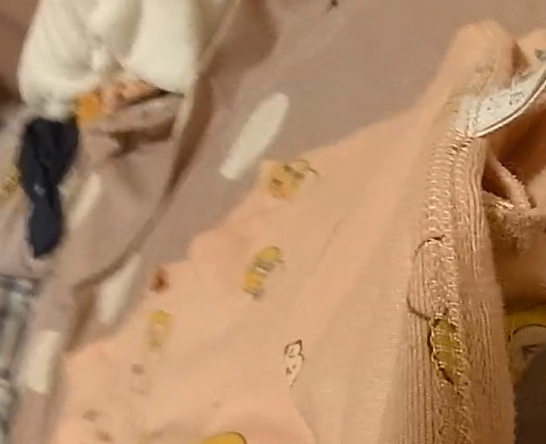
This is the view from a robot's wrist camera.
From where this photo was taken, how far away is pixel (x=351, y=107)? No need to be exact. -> Somewhere near 10 inches.
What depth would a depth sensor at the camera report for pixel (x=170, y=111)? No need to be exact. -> Looks like 19 inches.
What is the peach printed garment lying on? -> It is lying on a mauve-beige fabric with white oval marks.
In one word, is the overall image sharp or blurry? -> Blurry
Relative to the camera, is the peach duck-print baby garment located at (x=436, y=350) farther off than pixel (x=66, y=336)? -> No
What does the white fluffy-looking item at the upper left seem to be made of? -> It seems to be made of soft fabric.
